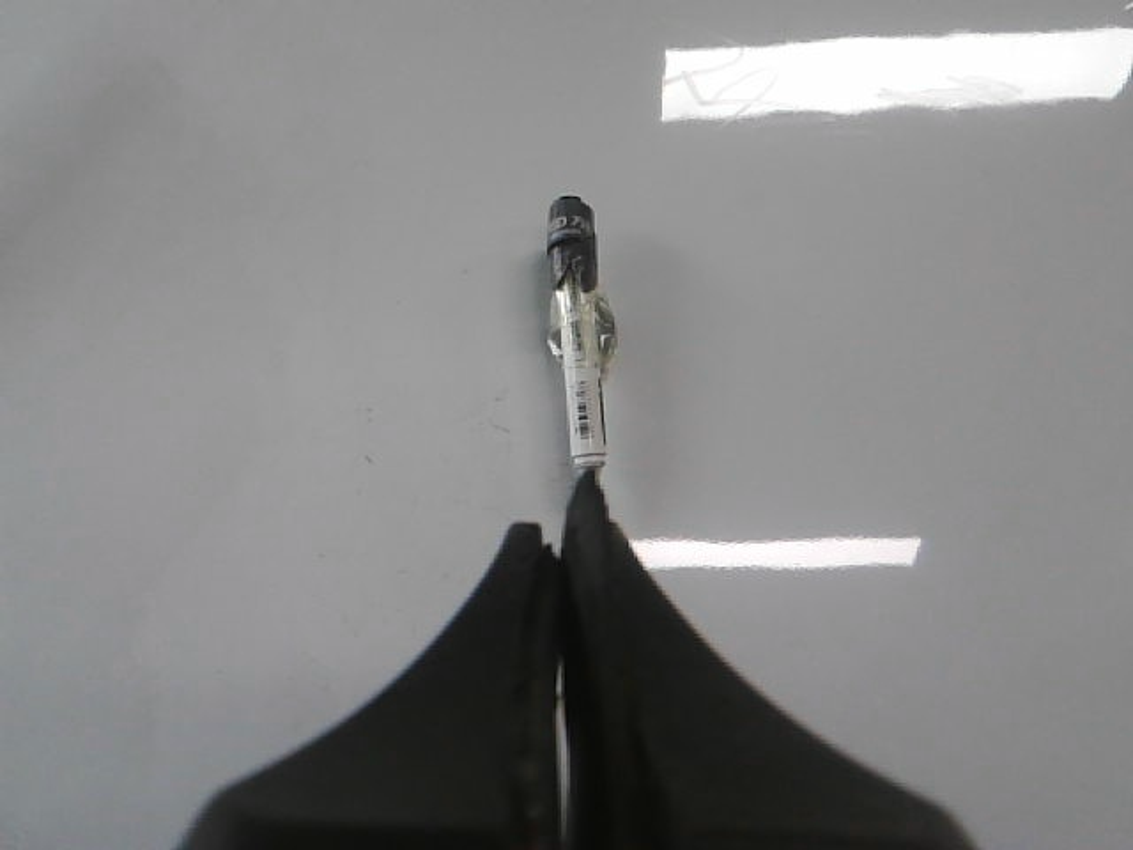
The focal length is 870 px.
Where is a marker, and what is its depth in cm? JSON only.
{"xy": [581, 346], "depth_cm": 35.8}
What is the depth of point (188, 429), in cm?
37.5
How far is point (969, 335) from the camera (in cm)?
38.3
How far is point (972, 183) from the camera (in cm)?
40.2
